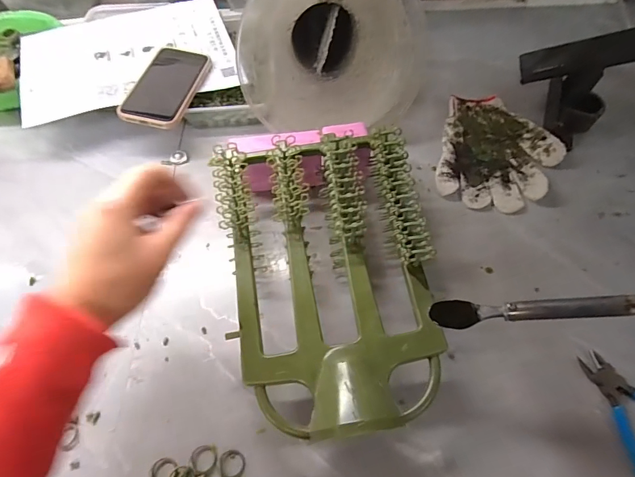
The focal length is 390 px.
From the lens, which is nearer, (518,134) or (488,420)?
(488,420)

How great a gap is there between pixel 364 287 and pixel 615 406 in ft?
0.821

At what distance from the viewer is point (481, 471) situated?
340 mm

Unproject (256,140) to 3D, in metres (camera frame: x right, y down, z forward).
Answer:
(-0.074, -0.120, 0.471)

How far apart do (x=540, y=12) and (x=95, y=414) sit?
0.924 m

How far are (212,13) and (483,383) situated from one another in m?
0.659

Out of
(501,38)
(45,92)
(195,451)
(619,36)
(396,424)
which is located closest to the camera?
(396,424)

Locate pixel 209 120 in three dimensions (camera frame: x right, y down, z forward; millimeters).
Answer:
(-156, -169, 556)

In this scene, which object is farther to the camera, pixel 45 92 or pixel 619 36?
pixel 45 92

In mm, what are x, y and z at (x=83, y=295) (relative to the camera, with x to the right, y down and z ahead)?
(-140, 34, 230)

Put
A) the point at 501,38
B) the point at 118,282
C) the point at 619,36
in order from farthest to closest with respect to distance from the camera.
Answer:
the point at 501,38, the point at 619,36, the point at 118,282

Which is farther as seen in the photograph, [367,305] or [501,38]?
[501,38]

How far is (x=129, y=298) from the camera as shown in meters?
0.258

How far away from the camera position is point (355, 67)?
55.6 cm

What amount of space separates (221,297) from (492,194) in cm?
35.4

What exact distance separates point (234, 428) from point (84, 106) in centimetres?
45.6

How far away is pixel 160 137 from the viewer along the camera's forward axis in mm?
569

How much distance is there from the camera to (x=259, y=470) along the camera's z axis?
34.2 centimetres

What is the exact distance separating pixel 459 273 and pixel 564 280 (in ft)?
0.369

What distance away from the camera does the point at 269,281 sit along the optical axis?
0.444 metres

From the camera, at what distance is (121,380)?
0.385 metres

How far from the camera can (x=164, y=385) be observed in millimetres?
381

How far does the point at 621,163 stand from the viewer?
0.527 m
